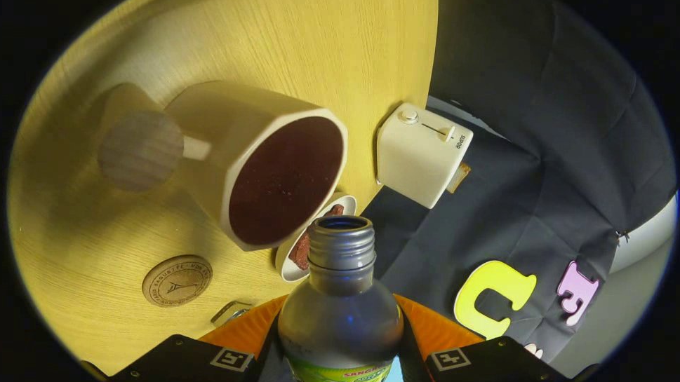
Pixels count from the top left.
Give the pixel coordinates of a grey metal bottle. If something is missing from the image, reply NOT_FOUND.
(339, 305)
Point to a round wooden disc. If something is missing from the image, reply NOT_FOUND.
(177, 281)
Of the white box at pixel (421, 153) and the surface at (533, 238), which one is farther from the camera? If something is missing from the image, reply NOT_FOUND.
the surface at (533, 238)
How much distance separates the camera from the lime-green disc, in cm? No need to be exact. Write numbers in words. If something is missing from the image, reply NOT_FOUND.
NOT_FOUND
